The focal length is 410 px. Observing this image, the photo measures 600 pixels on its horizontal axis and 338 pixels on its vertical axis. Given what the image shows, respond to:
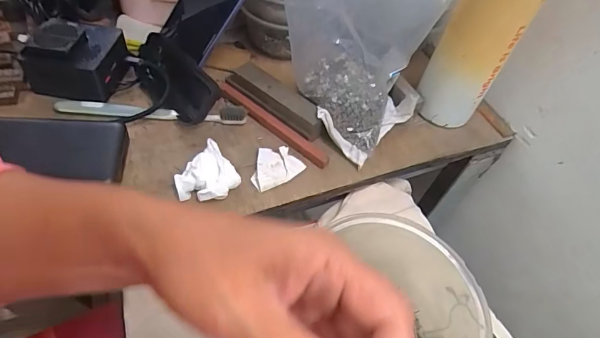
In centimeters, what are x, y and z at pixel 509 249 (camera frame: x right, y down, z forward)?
(27.8, 10.7, 54.5)

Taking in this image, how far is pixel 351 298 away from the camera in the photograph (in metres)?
0.160

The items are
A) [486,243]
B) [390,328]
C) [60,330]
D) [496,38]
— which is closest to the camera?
[390,328]

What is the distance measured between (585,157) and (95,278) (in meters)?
0.498

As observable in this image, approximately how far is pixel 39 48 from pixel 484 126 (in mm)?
473

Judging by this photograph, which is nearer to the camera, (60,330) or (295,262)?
(295,262)

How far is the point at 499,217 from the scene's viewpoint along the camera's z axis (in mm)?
538

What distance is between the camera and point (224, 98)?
45.1 centimetres

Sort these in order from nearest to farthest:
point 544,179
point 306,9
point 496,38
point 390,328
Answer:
point 390,328 < point 496,38 < point 306,9 < point 544,179

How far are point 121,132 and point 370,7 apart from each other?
0.269m

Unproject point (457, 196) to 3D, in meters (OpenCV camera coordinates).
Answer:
(0.215, 0.037, 0.560)

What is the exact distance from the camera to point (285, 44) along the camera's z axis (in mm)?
484

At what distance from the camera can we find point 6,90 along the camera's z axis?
1.306 feet

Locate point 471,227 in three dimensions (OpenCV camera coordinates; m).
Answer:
(0.236, 0.081, 0.565)

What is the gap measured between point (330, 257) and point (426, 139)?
0.333 m

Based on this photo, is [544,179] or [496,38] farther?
[544,179]

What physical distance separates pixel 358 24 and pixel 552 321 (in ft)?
1.463

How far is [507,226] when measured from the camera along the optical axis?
0.538 m

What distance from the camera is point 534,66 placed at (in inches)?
17.35

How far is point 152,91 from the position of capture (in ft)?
1.470

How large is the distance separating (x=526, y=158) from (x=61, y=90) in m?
0.519

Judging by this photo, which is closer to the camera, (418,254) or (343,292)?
(343,292)

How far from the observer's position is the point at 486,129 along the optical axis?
484 mm
